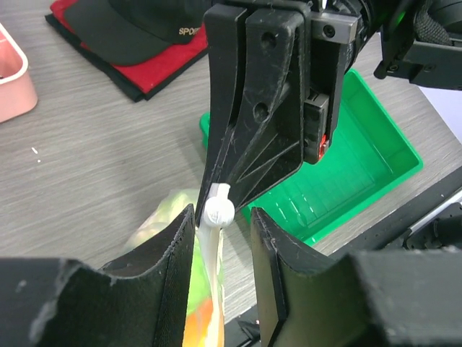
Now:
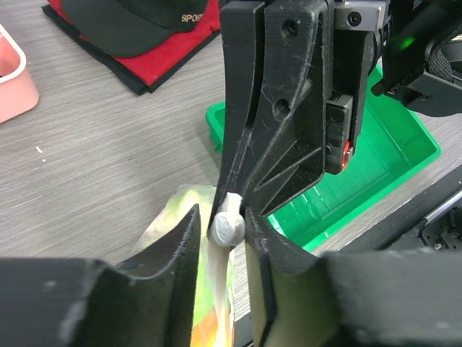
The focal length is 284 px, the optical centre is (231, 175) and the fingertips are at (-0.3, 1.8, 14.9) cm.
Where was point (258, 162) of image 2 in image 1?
[239, 159]
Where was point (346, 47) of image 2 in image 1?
[324, 51]
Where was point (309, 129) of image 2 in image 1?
[288, 125]
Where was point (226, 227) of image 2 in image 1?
[216, 210]
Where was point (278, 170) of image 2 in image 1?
[259, 163]
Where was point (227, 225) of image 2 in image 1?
[217, 208]
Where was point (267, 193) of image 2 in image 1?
[249, 182]
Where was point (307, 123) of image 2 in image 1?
[286, 120]
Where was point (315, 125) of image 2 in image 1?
[294, 122]
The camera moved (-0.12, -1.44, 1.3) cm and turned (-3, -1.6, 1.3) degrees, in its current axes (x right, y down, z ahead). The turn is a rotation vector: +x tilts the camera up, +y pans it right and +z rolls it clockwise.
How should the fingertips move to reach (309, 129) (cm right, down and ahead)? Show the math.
Match in image 1: (288, 125)
Lens distortion: small
Corrected for the turn = (288, 125) rotated by (3, 1.6, -1.3) degrees = (296, 108)
Parallax in y = 108 − 129 = -21 px
Pixels from centre = 108 − 175 = -67 px
Depth = (focal length × move down − pixels from centre × move ahead) / parallax = (284 × (-1.44) − (-67) × 1.3) / (-21) = (-408.96 − (-87.1)) / (-21) = -321.86 / (-21) = 15.3 cm
Right of the camera = (x − centre x) × depth / focal length = (309 − 231) × 15.3 / 284 = 4.2 cm
Down from the camera = (y − centre y) × depth / focal length = (129 − 175) × 15.3 / 284 = -2.5 cm
From the fingertips = (right, down, depth) − fingertips = (4.2, -2.5, 15.3) − (-0.3, 1.8, 14.9) = (4.5, -4.3, 0.4) cm
Between the fingers? no
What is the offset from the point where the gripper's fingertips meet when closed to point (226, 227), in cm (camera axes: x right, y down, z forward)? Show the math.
Match in image 1: (216, 210)
Lens distortion: small
Corrected for the turn = (216, 210) rotated by (3, 1.6, -1.3) degrees = (225, 195)
Parallax in y = 195 − 227 = -32 px
Pixels from centre = 195 − 175 = 20 px
Depth = (focal length × move down − pixels from centre × move ahead) / parallax = (284 × (-1.44) − 20 × 1.3) / (-32) = (-408.96 − 26) / (-32) = -434.96 / (-32) = 13.6 cm
Right of the camera = (x − centre x) × depth / focal length = (226 − 231) × 13.6 / 284 = -0.2 cm
Down from the camera = (y − centre y) × depth / focal length = (227 − 175) × 13.6 / 284 = 2.5 cm
From the fingertips = (right, down, depth) − fingertips = (-0.2, 2.5, 13.6) − (-0.3, 1.8, 14.9) = (0.1, 0.7, -1.3) cm
Between the fingers? yes
